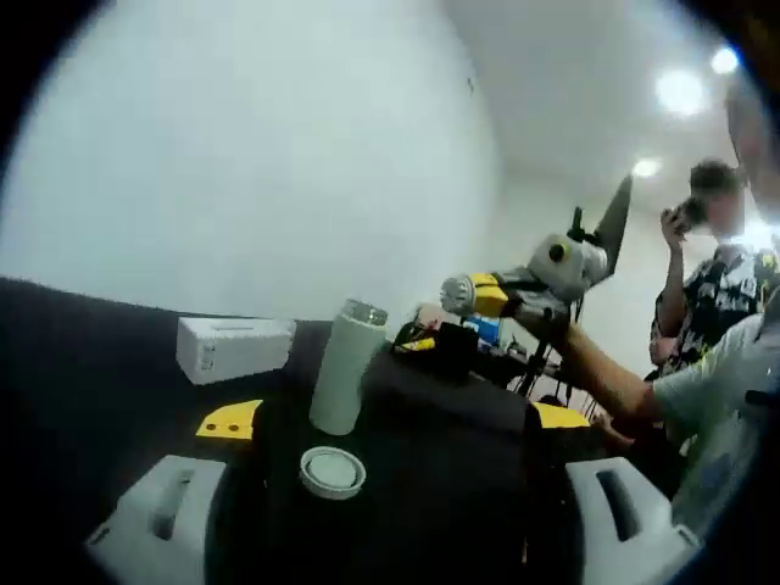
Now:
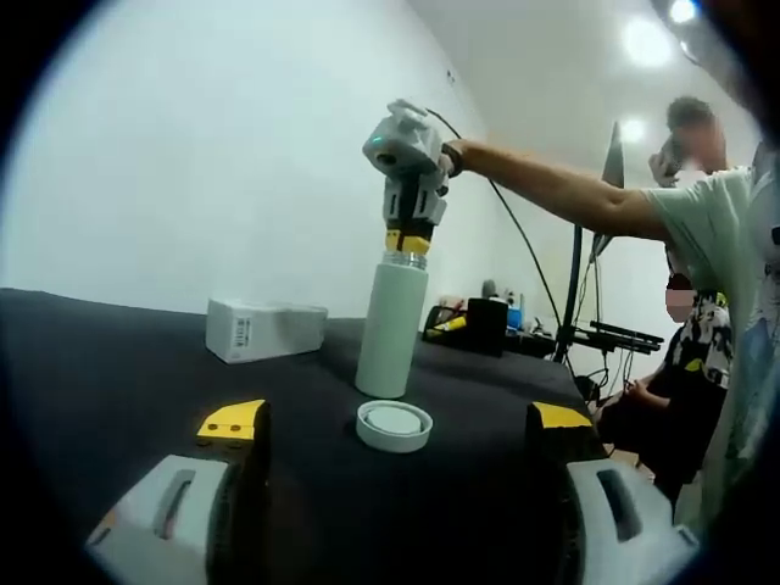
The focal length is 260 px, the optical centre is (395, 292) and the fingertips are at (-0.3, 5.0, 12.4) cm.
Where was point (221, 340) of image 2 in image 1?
[188, 363]
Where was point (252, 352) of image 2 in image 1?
[217, 375]
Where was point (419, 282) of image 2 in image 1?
[373, 338]
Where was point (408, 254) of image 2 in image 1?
[367, 311]
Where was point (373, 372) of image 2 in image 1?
[324, 410]
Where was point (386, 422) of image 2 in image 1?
[325, 472]
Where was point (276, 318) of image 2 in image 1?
[240, 345]
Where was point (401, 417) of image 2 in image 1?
[339, 468]
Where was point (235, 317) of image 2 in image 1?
[201, 345]
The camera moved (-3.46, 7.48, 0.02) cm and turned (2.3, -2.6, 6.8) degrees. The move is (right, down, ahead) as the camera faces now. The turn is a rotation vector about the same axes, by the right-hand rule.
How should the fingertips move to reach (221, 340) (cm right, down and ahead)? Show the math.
Match in image 1: (188, 363)
Lens distortion: too large to triangulate
Estimated depth ≈ 25.6 cm
Right of the camera ≈ -20.8 cm
Down from the camera ≈ 5.8 cm
Offset = (right, down, depth) - fingertips = (-20.8, 5.8, 25.6) - (-0.3, 5.0, 12.4) = (-20.5, 0.8, 13.2) cm
Between the fingers? no
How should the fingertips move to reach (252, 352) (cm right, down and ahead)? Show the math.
Match in image 1: (217, 375)
Lens distortion: too large to triangulate
Estimated depth ≈ 28.5 cm
Right of the camera ≈ -17.9 cm
Down from the camera ≈ 7.6 cm
Offset = (right, down, depth) - fingertips = (-17.9, 7.6, 28.5) - (-0.3, 5.0, 12.4) = (-17.6, 2.6, 16.1) cm
Between the fingers? no
